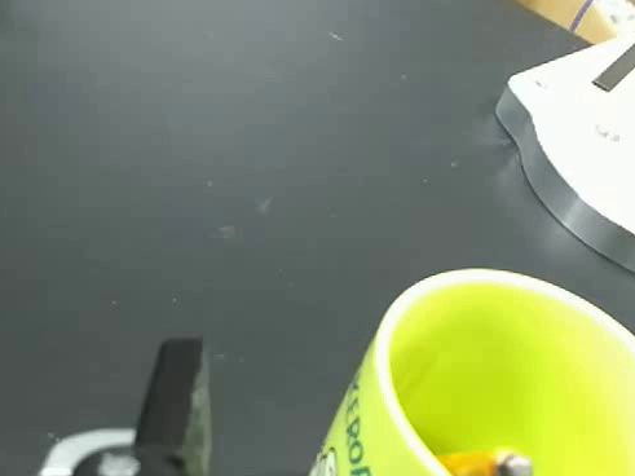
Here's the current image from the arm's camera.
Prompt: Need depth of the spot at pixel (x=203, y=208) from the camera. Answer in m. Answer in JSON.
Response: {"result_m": 0.396}

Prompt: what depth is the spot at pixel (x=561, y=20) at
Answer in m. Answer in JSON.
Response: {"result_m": 1.425}

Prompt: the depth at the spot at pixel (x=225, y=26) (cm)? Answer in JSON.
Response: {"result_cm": 51.4}

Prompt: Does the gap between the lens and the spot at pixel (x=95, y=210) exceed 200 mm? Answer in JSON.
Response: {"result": true}

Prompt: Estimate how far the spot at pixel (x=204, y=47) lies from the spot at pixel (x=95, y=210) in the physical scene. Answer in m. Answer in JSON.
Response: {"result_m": 0.148}

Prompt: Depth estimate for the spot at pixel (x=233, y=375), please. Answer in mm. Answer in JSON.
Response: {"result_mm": 334}

